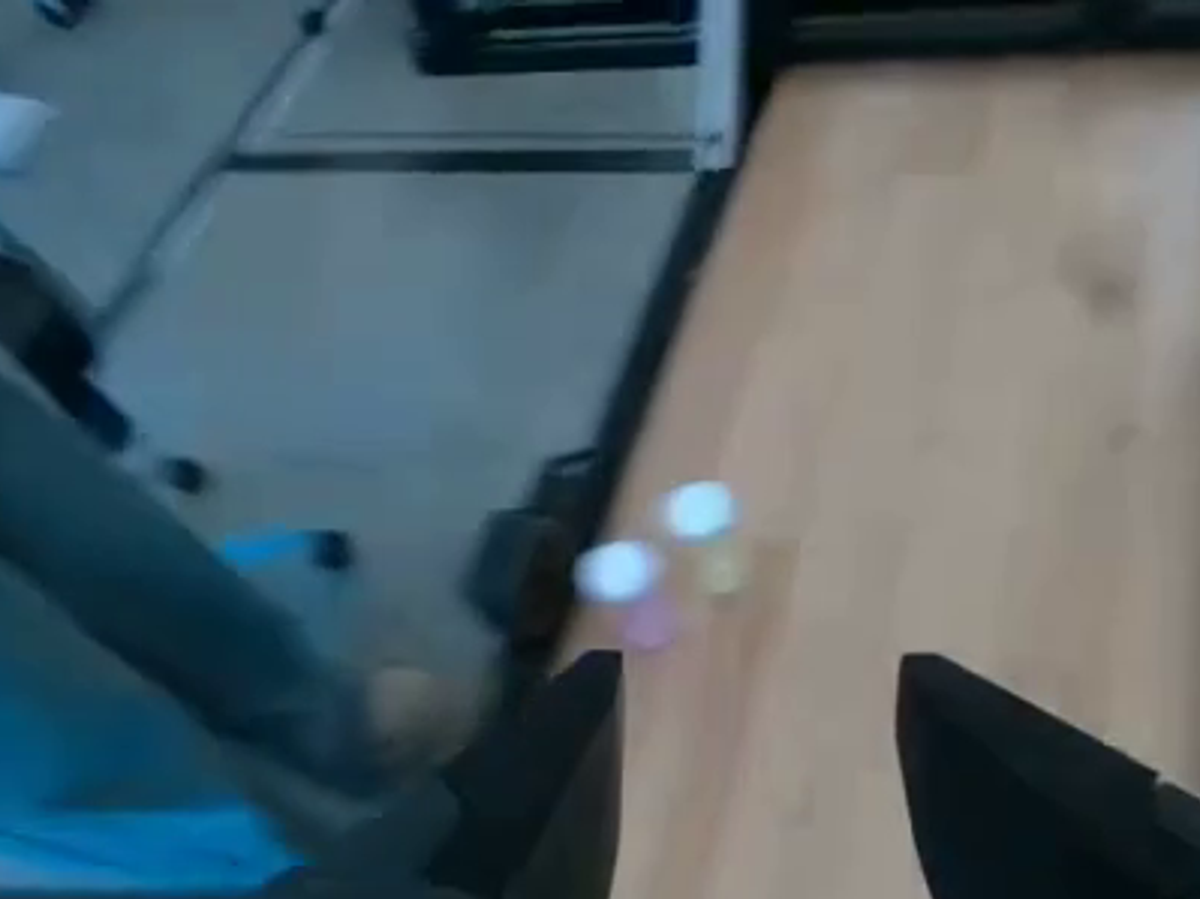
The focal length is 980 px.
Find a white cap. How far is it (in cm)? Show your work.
Pixel: (621, 569)
Endpoints: (575, 572), (660, 572)
Apparent size = 660 - 575 = 85 px
Physical size: about 3.5 cm
Distance = focal length * physical size / apparent size = 980 * 3.5 / 85 = 40.4 cm
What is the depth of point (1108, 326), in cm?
48.8
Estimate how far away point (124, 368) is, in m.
2.07
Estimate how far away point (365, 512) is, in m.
1.66
